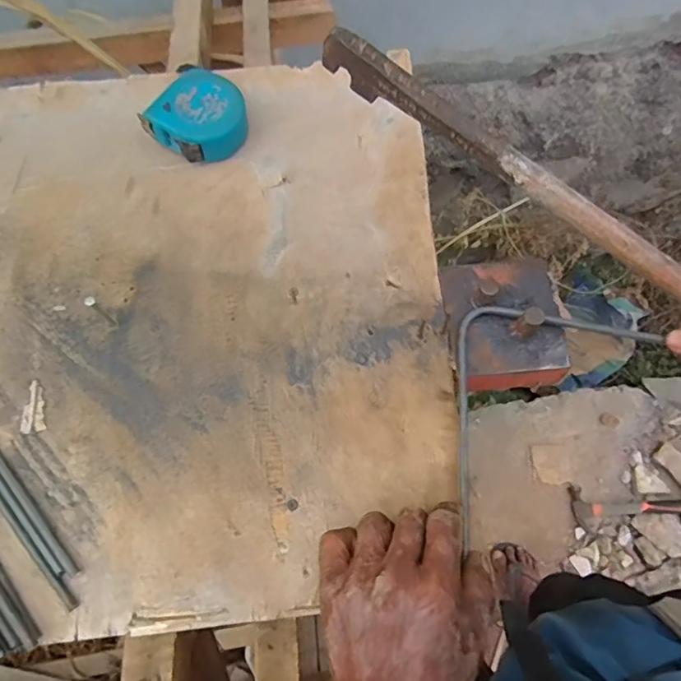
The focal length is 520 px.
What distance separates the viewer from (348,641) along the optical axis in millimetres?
297

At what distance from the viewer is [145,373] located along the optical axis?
0.413 m

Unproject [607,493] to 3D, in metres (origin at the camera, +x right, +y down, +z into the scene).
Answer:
(0.682, 0.392, 1.327)

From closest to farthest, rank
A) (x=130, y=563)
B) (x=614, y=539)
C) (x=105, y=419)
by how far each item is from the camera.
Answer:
(x=130, y=563)
(x=105, y=419)
(x=614, y=539)

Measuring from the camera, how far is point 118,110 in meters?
0.518

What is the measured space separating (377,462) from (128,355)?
0.713 ft

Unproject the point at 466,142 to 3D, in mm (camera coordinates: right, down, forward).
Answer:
(89, -139, 366)

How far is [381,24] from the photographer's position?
3.670 feet

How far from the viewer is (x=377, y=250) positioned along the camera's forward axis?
451 millimetres

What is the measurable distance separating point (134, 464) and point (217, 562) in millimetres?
97

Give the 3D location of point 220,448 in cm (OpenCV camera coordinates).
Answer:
(-9.1, 8.2, 39.3)

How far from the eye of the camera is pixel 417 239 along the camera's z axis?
45.5 centimetres

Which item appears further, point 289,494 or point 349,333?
point 349,333

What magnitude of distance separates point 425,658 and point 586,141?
1509mm

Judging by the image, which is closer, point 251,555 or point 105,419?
point 251,555

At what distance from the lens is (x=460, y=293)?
437mm

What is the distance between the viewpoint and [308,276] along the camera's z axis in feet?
1.464

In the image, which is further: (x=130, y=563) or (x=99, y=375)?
(x=99, y=375)

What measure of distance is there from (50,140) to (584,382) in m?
1.704

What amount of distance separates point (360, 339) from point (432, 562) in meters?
0.184

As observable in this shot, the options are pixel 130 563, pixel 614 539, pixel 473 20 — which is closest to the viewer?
pixel 130 563

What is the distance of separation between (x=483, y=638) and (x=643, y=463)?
126.3cm

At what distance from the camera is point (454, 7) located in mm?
1114
